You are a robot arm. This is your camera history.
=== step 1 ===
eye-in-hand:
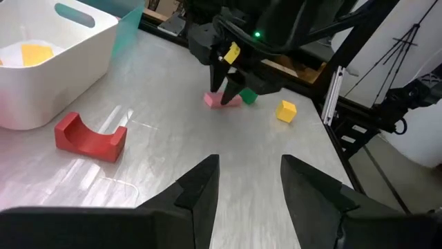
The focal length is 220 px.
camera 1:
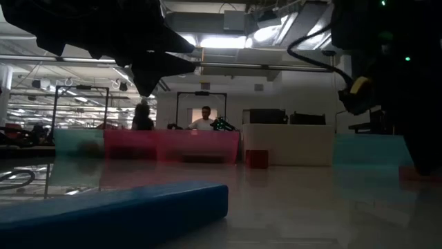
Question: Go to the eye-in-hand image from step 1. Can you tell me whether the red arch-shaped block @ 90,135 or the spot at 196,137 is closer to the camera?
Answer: the red arch-shaped block @ 90,135

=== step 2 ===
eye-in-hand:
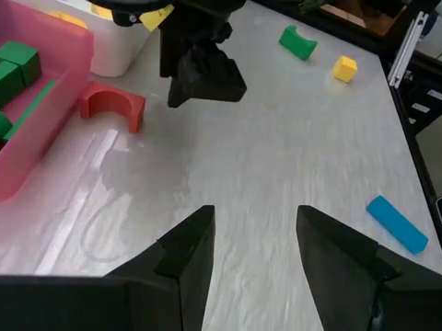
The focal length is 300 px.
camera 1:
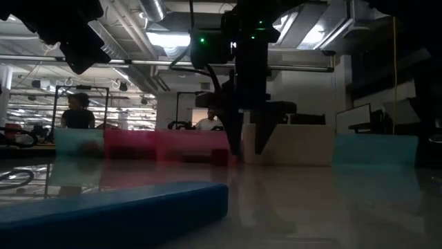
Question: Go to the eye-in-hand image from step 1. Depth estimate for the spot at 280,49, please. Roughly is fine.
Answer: 25 cm

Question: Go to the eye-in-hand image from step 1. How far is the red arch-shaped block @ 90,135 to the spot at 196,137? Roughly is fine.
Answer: 14 cm

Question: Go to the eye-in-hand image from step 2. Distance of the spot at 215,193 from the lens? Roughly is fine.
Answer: 32 cm

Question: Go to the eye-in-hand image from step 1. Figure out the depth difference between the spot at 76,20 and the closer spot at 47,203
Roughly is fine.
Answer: 14 cm

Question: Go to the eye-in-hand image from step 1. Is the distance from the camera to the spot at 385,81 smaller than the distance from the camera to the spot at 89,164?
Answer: nope

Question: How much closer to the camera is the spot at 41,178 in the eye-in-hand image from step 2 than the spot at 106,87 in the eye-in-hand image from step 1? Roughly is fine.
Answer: 6 cm

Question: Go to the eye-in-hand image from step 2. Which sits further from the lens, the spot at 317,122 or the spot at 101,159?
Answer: the spot at 317,122

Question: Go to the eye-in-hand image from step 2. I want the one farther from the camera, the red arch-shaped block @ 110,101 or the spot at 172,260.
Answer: the red arch-shaped block @ 110,101

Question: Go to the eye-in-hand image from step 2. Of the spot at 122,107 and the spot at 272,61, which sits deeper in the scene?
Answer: the spot at 272,61

